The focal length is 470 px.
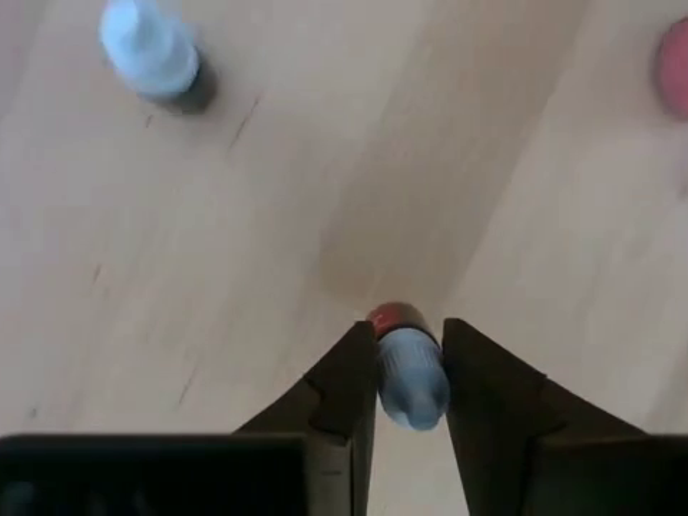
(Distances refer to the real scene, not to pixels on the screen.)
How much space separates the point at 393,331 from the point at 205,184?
0.240ft

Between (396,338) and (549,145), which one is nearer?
(396,338)

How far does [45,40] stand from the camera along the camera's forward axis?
0.13 meters

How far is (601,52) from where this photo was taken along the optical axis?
14.6 cm

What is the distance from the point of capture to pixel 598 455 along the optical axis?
0.04m

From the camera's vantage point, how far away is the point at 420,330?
0.10m

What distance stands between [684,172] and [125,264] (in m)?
0.19

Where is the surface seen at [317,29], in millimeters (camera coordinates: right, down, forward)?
(-8, -67, 137)

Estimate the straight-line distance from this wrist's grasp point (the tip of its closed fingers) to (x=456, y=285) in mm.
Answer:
49

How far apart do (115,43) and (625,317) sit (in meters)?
0.17

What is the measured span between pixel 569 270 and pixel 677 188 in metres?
0.05

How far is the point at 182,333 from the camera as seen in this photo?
5.68 inches

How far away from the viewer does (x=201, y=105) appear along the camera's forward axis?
0.446 feet

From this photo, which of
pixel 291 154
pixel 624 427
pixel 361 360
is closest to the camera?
pixel 624 427

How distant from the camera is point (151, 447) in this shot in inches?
1.38

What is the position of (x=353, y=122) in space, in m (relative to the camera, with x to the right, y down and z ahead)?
(0.003, -0.041, 0.141)

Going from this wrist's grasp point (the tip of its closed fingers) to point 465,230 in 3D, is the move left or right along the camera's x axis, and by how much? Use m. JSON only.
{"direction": "right", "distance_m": 0.023}

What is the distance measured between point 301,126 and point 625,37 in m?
0.11

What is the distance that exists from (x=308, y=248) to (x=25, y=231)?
8.0 cm

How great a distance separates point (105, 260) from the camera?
0.14 metres

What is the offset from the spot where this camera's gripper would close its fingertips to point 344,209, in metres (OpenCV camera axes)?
(-0.016, -0.035, 0.036)

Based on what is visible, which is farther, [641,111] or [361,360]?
[641,111]

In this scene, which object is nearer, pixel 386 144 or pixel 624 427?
pixel 624 427

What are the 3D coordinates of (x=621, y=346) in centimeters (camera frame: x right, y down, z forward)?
(10.0, 3.2, 16.1)

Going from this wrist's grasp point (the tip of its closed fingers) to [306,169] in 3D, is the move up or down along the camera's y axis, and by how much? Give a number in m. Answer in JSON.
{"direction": "up", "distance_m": 0.047}

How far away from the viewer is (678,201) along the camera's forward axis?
15.6 cm

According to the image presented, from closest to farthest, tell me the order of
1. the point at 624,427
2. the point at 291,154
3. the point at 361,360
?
the point at 624,427 → the point at 361,360 → the point at 291,154
